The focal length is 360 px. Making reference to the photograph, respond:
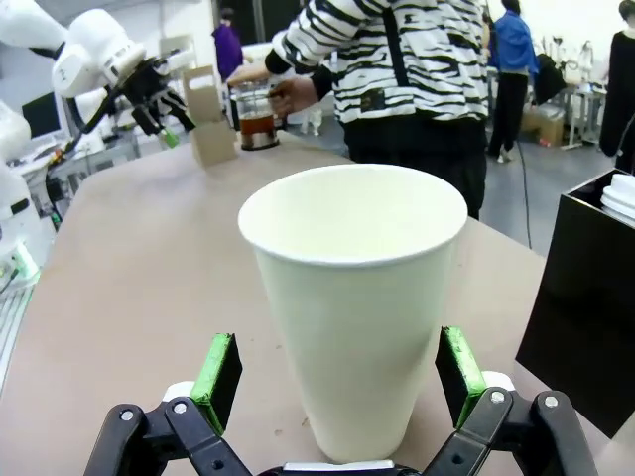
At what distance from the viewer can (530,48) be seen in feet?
8.680

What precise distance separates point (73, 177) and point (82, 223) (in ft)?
6.314

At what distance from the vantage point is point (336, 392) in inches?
5.75

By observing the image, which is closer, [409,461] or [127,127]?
[409,461]

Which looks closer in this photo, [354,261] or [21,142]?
[354,261]

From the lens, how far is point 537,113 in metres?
3.897

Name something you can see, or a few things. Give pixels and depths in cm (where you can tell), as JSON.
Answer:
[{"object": "brown cardboard carrier", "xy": [206, 125]}, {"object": "cup", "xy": [356, 308], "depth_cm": 11.5}]

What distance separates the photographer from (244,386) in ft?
0.848

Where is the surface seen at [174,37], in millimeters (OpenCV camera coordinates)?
(-2493, -3495, 5012)

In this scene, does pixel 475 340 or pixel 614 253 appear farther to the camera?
pixel 475 340

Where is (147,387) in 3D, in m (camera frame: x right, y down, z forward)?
(-0.144, 0.117, 0.258)

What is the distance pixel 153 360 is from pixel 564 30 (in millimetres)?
5942

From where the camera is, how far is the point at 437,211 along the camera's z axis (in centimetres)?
14.7

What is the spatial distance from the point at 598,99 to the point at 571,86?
44.4 cm

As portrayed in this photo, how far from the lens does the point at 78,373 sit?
269 millimetres

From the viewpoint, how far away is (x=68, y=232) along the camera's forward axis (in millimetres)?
567

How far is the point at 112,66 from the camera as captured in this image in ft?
1.708

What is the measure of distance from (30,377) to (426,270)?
379mm
